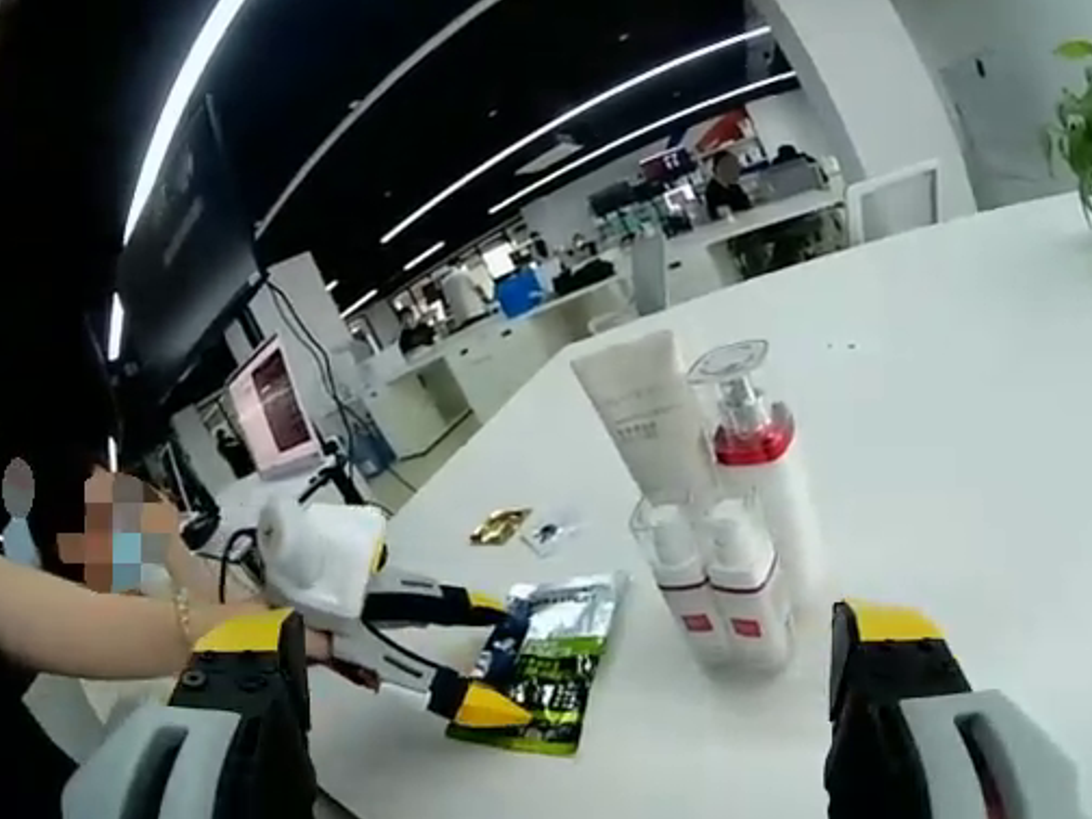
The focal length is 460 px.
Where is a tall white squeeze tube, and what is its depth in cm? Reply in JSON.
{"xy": [638, 388], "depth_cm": 23.1}
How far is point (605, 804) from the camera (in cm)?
17.9
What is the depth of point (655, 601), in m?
0.313
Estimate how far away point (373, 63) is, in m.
2.128
